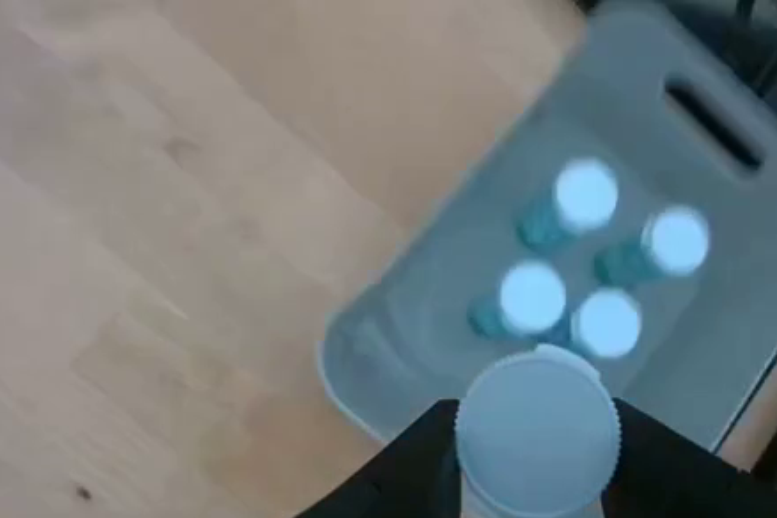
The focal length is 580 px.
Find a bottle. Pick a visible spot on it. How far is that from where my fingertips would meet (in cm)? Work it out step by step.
Where the fingertips would meet: at (525, 419), depth ≈ 10.9 cm
Bottle: at (570, 211), depth ≈ 22.7 cm
Ahead = object depth − fingertip depth = 22.7 − 10.9 = 11.8 cm
Right of the fingertips ≈ 2.9 cm
Down from the fingertips ≈ -6.2 cm
Total distance = √(ahead² + right² + down²) = √(11.8² + 2.9² + (-6.2)²) = 13.6 cm
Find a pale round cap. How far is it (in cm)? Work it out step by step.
Location: (534, 419)
Opposite edges: (509, 357), (565, 514)
Size in the image = √((565 − 509)² + (514 − 357)²) = 167 px
True size ≈ 2.5 cm
Distance = focal length × true size ÷ size in the image = 580 × 2.5 ÷ 167 = 8.7 cm
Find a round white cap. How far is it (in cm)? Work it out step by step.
Location: (676, 236)
Opposite edges: (662, 213), (696, 267)
Size in the image = √((696 − 662)² + (267 − 213)²) = 64 px
True size ≈ 2.6 cm
Distance = focal length × true size ÷ size in the image = 580 × 2.6 ÷ 64 = 23.6 cm
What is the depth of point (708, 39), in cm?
31.3
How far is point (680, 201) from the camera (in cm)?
29.7
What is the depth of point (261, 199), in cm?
26.2
